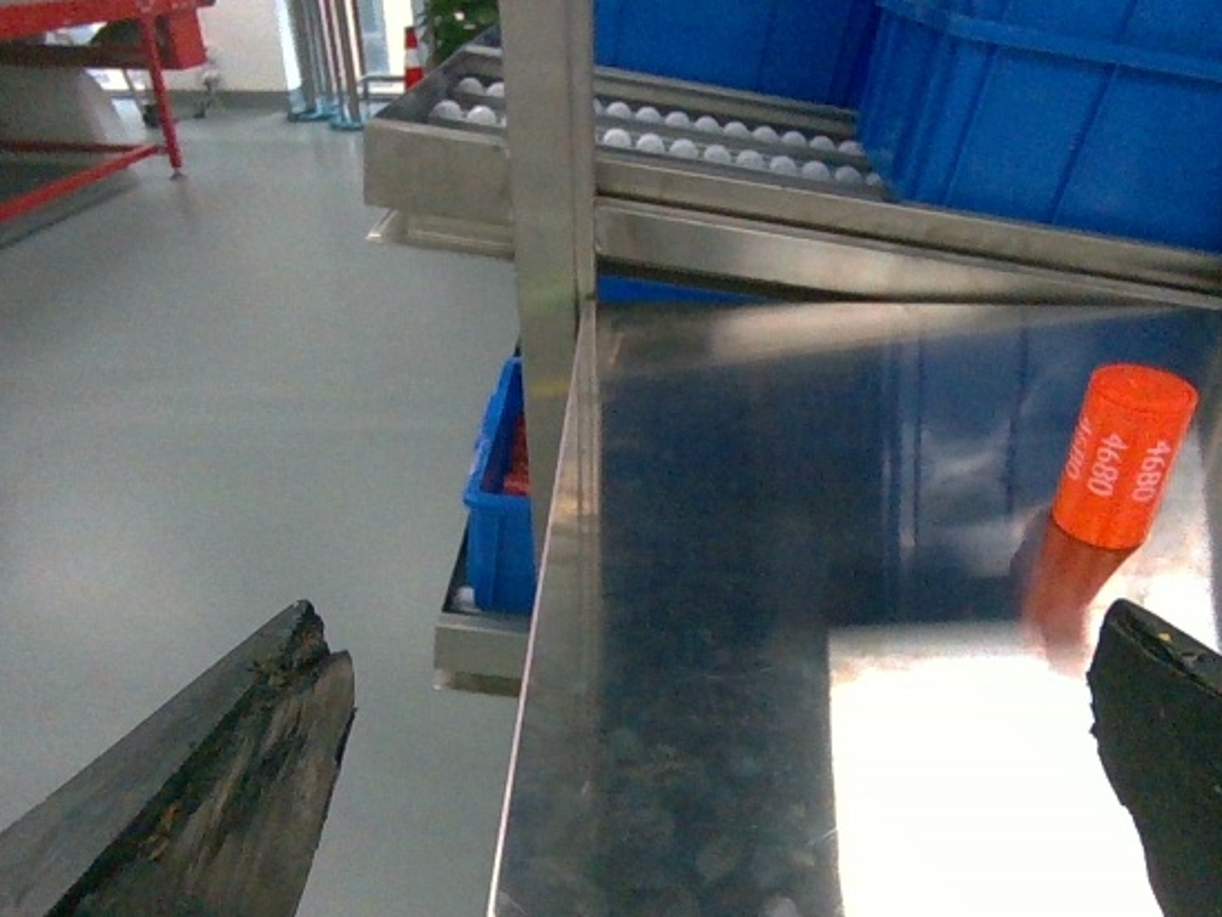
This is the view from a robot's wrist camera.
[request] Need the capacitor's length. Tell me briefly.
[reply] Around 0.094 metres, longest side.
